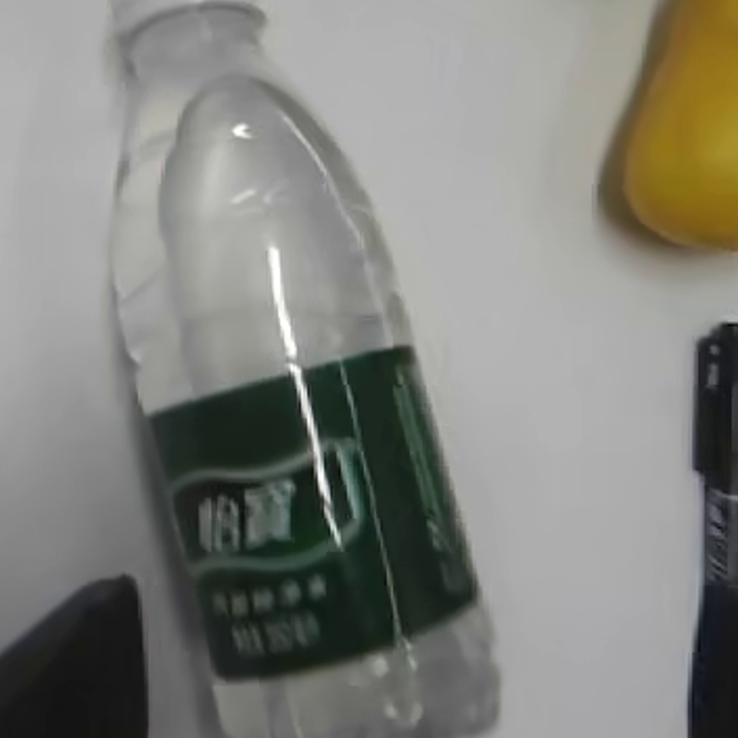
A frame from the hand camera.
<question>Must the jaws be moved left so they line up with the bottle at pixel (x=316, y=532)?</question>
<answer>yep</answer>
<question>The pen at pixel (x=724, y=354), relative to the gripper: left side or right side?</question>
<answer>right</answer>
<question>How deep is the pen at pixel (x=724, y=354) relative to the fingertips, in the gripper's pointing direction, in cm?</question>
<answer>17.3 cm</answer>
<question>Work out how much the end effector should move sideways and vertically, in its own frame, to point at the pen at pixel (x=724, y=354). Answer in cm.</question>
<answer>8.9 cm right, 2.0 cm down</answer>
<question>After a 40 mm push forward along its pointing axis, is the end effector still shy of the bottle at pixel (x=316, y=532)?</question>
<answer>yep</answer>
